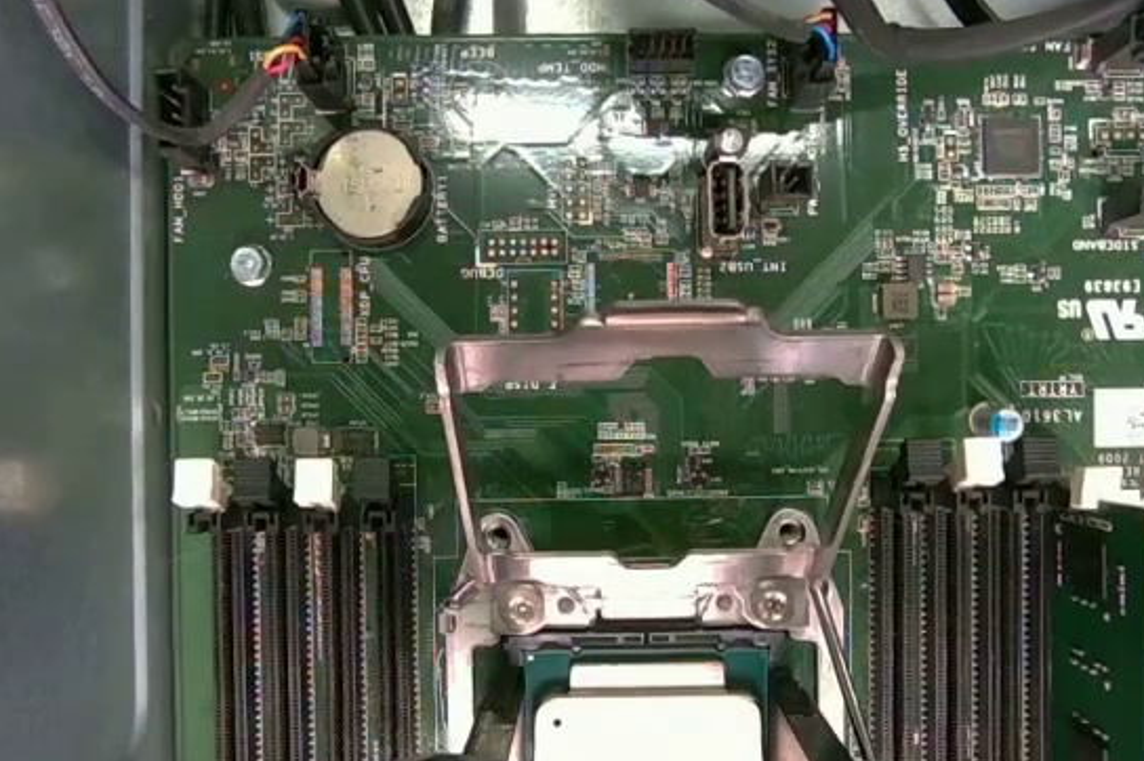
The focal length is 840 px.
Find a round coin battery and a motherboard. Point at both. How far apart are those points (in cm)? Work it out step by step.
Round coin battery: pixel (373, 181), depth ≈ 15.3 cm
Motherboard: pixel (623, 167), depth ≈ 15.9 cm
Difference across the image ≈ 4.6 cm
Depth difference = 15.9 - 15.3 = 0.6 cm
Straight-line distance = sqrt(difference across the image^2 + depth difference^2) = sqrt(4.6^2 + 0.6^2) = 4.6 cm
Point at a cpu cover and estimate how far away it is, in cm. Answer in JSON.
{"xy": [655, 328], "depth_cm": 10.8}
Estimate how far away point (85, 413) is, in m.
0.136
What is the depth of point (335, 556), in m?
0.155
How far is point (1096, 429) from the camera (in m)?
0.161
